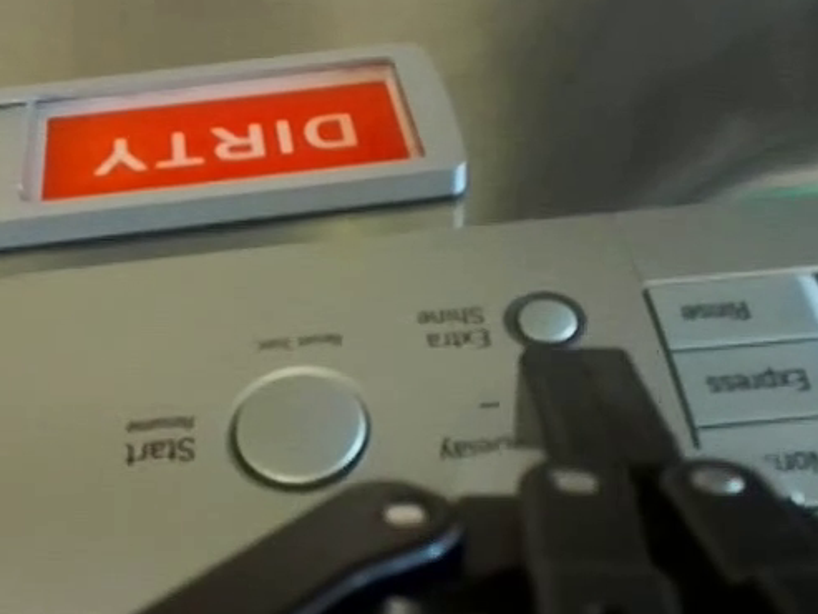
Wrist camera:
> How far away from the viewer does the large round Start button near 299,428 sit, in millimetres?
187 millimetres.
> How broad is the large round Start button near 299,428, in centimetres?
Something like 2.1 centimetres.
